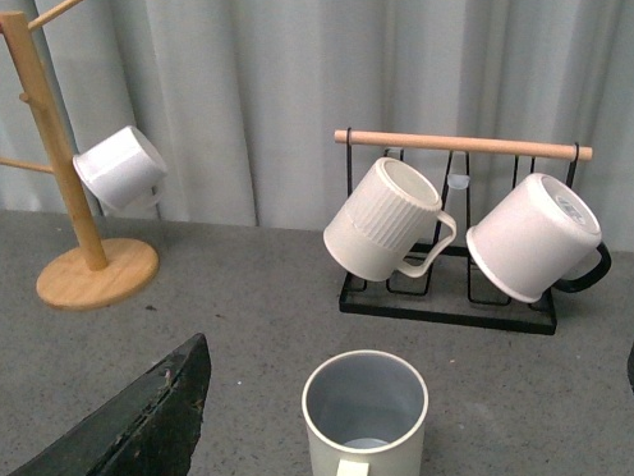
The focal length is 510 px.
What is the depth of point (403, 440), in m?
0.301
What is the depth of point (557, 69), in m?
0.554
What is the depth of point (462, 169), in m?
0.524
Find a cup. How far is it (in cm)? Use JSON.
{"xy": [364, 399], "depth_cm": 38.6}
